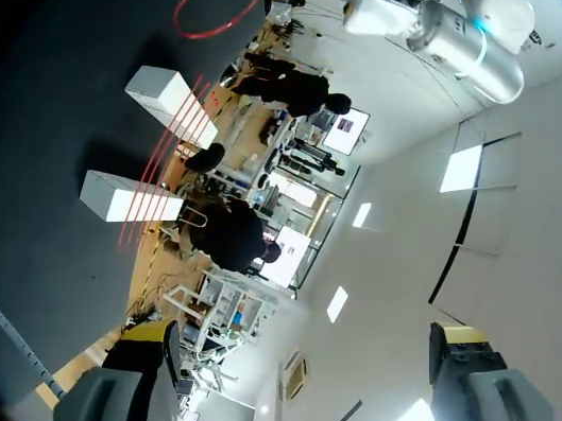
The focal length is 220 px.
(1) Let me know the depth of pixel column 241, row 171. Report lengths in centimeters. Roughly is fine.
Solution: 399
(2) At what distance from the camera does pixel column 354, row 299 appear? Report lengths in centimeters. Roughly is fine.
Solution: 314
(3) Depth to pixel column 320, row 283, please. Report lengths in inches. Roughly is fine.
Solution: 205
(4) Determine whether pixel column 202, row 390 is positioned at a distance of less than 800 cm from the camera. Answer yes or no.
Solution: Yes.
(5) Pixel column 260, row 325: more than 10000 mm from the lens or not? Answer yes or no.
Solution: No.
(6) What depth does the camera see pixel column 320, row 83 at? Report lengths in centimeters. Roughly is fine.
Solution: 173
